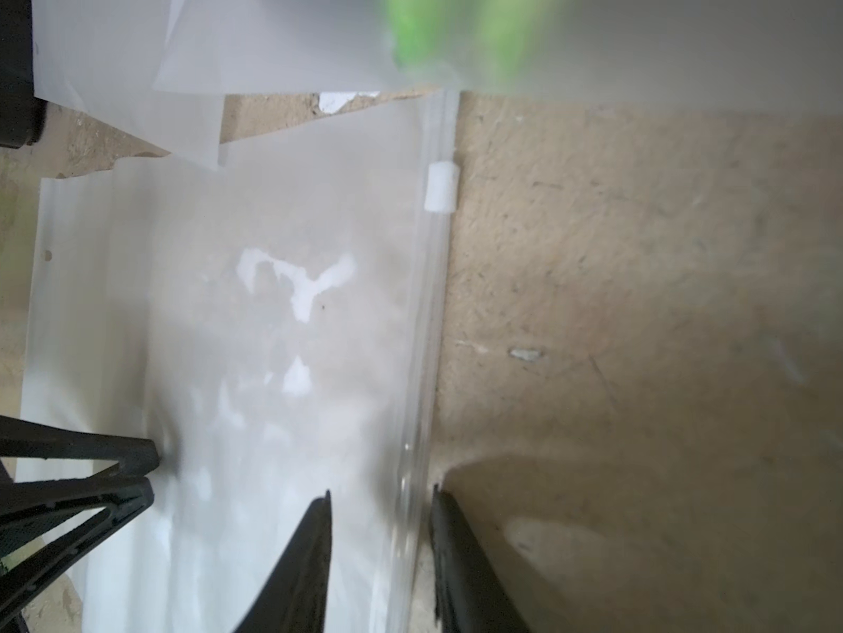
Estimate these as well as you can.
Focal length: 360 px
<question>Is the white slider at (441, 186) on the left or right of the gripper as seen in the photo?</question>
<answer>Right</answer>
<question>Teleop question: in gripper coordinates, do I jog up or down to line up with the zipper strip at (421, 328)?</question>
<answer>Up</answer>
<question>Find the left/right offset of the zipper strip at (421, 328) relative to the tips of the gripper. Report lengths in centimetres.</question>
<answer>1.2 cm right</answer>
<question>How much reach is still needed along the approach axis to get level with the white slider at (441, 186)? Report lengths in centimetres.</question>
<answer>About 4.1 cm</answer>
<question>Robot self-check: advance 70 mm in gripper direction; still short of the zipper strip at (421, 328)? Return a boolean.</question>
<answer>False</answer>
